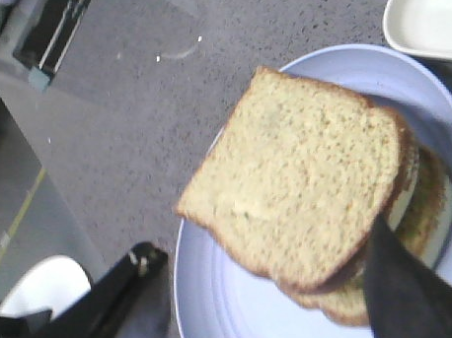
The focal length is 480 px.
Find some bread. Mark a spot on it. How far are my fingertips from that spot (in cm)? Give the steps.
Where the fingertips would meet: at (266, 274), depth ≈ 11.7 cm
Bread: at (306, 163), depth ≈ 24.9 cm
Ahead = object depth − fingertip depth = 24.9 − 11.7 = 13.2 cm
Right of the fingertips ≈ 2.4 cm
Down from the fingertips ≈ -2.1 cm
Straight-line distance = √(ahead² + right² + down²) = √(13.2² + 2.4² + (-2.1)²) = 13.6 cm
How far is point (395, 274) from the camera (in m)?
0.092
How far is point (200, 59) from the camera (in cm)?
49.9
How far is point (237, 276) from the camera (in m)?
0.338
